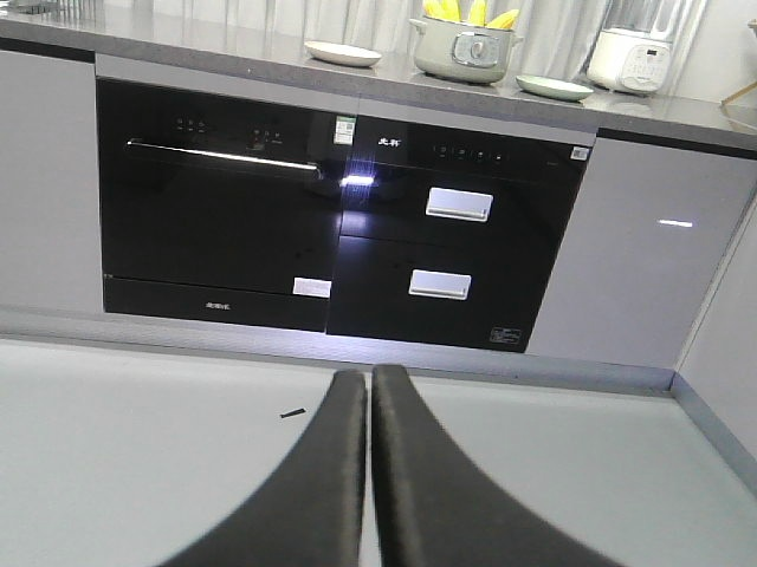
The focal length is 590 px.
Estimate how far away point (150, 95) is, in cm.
131.3
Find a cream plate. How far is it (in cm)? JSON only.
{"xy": [332, 52], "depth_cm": 138.9}
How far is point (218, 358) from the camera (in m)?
1.617
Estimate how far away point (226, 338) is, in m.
1.622
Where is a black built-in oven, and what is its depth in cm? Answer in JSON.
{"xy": [253, 213], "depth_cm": 145.3}
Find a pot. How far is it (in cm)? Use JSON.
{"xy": [455, 50], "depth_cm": 140.3}
